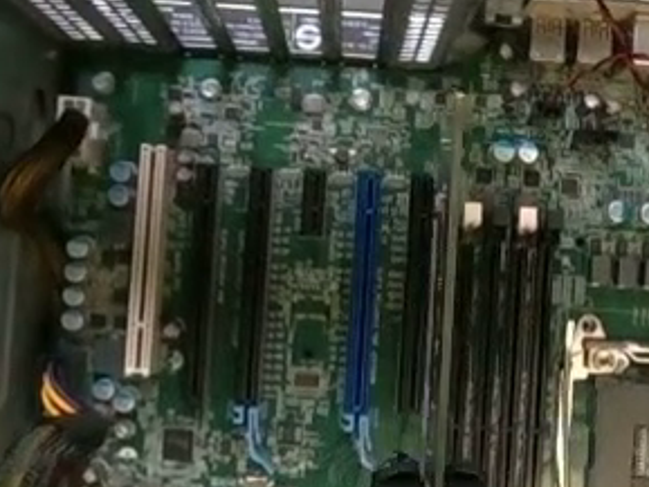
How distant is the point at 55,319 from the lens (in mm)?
343

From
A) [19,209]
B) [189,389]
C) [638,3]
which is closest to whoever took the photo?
[19,209]

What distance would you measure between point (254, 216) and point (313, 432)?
0.280ft

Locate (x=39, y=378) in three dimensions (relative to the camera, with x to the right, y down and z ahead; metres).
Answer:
(-0.108, 0.051, 0.341)

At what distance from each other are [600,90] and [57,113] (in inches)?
8.10

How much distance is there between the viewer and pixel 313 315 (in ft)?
1.117

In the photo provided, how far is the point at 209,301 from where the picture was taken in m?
0.333

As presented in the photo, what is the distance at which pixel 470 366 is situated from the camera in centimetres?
33.6

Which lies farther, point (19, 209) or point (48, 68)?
point (48, 68)

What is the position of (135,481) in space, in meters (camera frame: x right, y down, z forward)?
(-0.072, 0.091, 0.340)

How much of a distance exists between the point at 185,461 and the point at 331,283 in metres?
0.088

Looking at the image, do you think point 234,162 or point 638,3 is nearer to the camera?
point 638,3

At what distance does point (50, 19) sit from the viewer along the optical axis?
0.308 m

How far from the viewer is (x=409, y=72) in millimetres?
345

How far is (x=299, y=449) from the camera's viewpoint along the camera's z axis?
13.34 inches

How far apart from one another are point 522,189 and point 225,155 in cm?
11.6

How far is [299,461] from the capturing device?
339mm
